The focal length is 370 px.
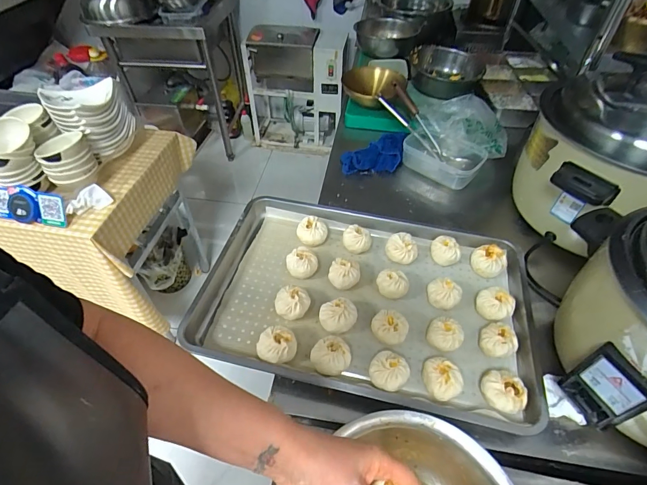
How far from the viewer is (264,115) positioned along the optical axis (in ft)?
8.19

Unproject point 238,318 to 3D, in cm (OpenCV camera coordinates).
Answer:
(-15.7, 14.1, 67.8)

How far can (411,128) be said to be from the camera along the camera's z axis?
100.8cm

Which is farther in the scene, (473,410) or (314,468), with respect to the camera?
(473,410)

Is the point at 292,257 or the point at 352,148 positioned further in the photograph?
the point at 352,148

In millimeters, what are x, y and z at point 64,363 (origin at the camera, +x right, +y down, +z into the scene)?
(-156, 73, 220)

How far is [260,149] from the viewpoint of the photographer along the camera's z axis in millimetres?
2406

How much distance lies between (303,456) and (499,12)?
1912mm

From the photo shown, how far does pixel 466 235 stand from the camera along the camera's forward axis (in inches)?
30.63

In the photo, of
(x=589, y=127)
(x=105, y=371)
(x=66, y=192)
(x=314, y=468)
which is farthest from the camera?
(x=66, y=192)

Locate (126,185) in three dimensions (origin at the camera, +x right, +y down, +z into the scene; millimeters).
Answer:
(-578, -167, 1072)

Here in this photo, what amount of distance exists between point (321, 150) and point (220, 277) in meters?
1.77

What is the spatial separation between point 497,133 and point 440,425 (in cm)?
74.6

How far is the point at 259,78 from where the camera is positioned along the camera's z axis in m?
2.17

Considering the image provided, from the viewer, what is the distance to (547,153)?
714mm

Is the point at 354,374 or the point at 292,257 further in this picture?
the point at 292,257

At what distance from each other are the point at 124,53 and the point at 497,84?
71.87 inches

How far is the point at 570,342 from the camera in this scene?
1.859 feet

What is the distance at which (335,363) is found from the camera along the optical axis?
58.2 centimetres

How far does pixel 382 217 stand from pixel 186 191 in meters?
1.73

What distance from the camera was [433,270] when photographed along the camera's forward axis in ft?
2.52

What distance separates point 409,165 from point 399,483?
0.79 meters

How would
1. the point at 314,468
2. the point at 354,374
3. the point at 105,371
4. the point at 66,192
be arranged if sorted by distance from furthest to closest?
1. the point at 66,192
2. the point at 354,374
3. the point at 314,468
4. the point at 105,371
